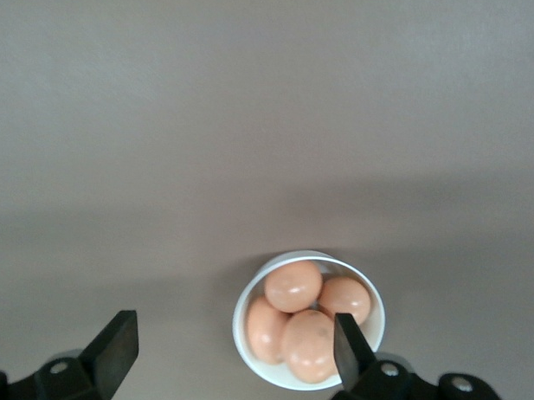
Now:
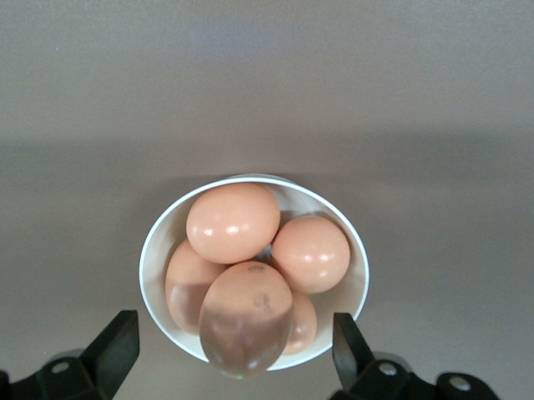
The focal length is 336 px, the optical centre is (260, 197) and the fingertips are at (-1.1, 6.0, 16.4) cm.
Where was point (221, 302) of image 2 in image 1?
[297, 336]
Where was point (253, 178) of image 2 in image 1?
[304, 257]
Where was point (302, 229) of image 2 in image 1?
[338, 286]
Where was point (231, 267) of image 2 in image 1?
[296, 314]
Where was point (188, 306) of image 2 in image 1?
[267, 342]
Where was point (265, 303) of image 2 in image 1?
[325, 334]
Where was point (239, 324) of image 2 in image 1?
[311, 350]
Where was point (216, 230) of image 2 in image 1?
[286, 291]
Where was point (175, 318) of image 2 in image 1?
[255, 351]
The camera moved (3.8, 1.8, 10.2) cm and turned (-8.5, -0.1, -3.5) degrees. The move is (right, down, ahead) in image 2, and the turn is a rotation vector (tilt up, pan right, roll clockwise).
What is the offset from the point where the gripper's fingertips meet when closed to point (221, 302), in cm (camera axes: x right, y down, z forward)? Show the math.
Match in image 1: (297, 336)
Lens distortion: small
Corrected for the turn = (297, 336) rotated by (8.5, 0.1, 3.5) degrees = (289, 283)
Disparity in x = 289 - 221 = 68 px
Pixels from centre = 289 - 260 = 29 px
Depth = (focal length * move right - pixels from centre * move ahead) / disparity = (336 * 3.8 - 29 * 10.2) / 68 = (1276.8 - 295.8) / 68 = 981 / 68 = 14.4 cm
Right of the camera = (x - centre x) * depth / focal length = (221 - 260) * 14.4 / 336 = -1.7 cm
Down from the camera = (y - centre y) * depth / focal length = (302 - 197) * 14.4 / 336 = 4.5 cm
Offset = (right, down, depth) - fingertips = (-1.7, 4.5, 14.4) - (-1.1, 6.0, 16.4) = (-0.6, -1.5, -2.0) cm
Between the fingers? maybe
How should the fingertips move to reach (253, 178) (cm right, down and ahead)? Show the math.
Match in image 1: (304, 257)
Lens distortion: small
Corrected for the turn = (304, 257) rotated by (8.5, 0.1, 3.5) degrees = (302, 209)
Disparity in x = 302 - 253 = 49 px
Pixels from centre = 302 - 260 = 42 px
Depth = (focal length * move right - pixels from centre * move ahead) / disparity = (336 * 3.8 - 42 * 10.2) / 49 = (1276.8 - 428.4) / 49 = 848.4 / 49 = 17.3 cm
Right of the camera = (x - centre x) * depth / focal length = (253 - 260) * 17.3 / 336 = -0.4 cm
Down from the camera = (y - centre y) * depth / focal length = (178 - 197) * 17.3 / 336 = -1.0 cm
Offset = (right, down, depth) - fingertips = (-0.4, -1.0, 17.3) - (-1.1, 6.0, 16.4) = (0.7, -7.0, 0.9) cm
Between the fingers? no
